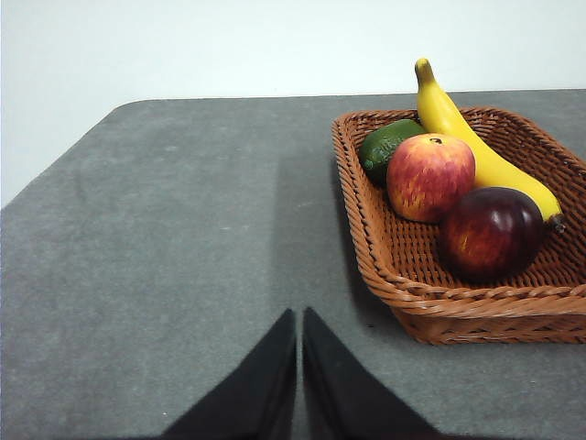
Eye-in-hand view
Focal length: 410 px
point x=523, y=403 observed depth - 22.6 cm
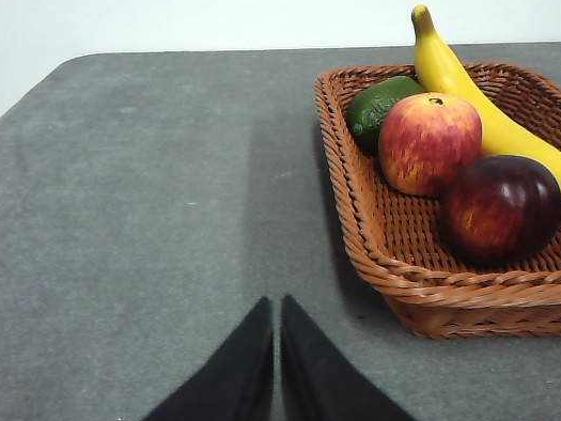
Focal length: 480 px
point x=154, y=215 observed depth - 35.6 cm
